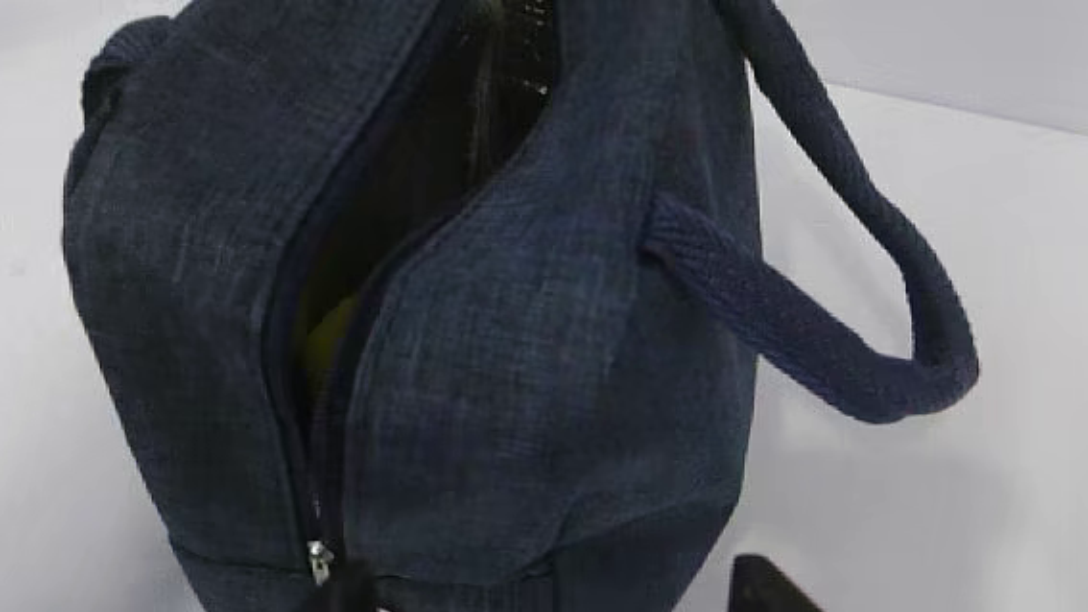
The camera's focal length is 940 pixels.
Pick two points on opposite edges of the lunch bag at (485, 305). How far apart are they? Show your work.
Actual size ≈ 20.7 cm
Opposite edges: (159, 513), (823, 91)
Size in the image = √((823 - 159)² + (513 - 91)²) = 787 px
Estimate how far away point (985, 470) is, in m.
0.357
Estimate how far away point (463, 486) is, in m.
0.184
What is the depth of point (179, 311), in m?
0.188
